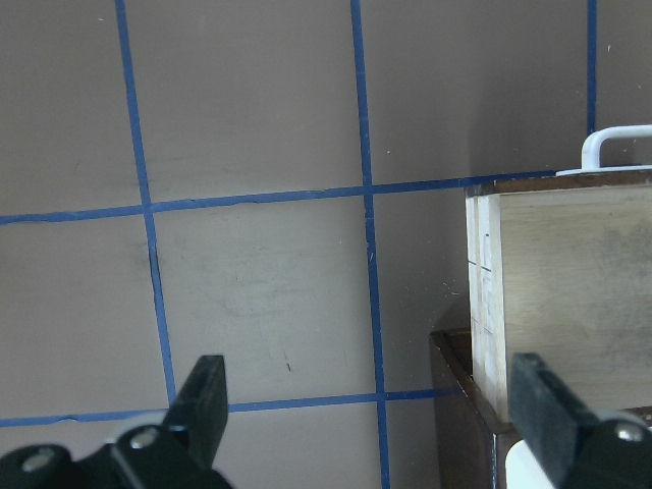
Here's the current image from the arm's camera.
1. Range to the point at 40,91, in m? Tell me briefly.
The camera is separated from the point at 40,91 by 0.495m.
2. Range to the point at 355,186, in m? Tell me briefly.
The camera is separated from the point at 355,186 by 0.510m.
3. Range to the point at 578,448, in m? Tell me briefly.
The camera is separated from the point at 578,448 by 0.102m.
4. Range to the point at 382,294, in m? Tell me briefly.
The camera is separated from the point at 382,294 by 0.527m.
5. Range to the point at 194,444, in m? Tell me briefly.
The camera is separated from the point at 194,444 by 0.113m.
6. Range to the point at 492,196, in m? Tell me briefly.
The camera is separated from the point at 492,196 by 0.340m.
